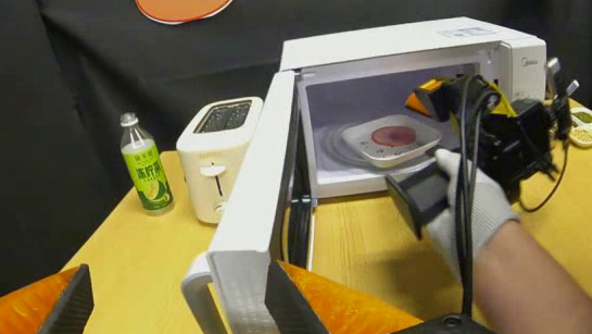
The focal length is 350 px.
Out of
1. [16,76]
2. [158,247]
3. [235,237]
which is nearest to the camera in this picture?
[235,237]

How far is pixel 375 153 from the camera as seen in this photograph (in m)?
0.57

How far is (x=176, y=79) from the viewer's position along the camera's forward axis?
778 mm

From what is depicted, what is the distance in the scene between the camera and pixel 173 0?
2.258ft

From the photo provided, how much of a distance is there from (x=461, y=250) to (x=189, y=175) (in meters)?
0.38

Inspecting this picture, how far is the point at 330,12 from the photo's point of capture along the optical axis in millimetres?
765

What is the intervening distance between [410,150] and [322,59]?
0.770ft

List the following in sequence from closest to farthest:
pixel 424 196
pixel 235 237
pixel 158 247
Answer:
pixel 235 237, pixel 424 196, pixel 158 247

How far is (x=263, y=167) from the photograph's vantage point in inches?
8.47

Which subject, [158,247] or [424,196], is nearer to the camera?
[424,196]

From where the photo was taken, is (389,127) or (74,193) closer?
(389,127)

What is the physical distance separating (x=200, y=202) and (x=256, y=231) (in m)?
0.37

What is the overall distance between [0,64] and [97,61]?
252mm

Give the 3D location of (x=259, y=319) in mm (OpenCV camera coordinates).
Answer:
(-15, 101, 185)

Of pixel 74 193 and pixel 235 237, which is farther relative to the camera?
pixel 74 193

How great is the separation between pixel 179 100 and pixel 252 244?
0.74 meters

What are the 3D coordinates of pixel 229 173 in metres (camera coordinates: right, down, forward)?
(-0.092, 0.011, 0.479)

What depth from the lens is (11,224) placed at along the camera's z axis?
25.19 inches

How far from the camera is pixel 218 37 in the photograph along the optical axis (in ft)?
2.47

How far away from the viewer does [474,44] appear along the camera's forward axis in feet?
1.37

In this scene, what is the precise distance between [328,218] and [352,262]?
10.7cm

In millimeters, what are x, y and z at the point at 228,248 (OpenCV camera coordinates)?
(-29, 42, 153)

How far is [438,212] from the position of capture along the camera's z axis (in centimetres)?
27.4
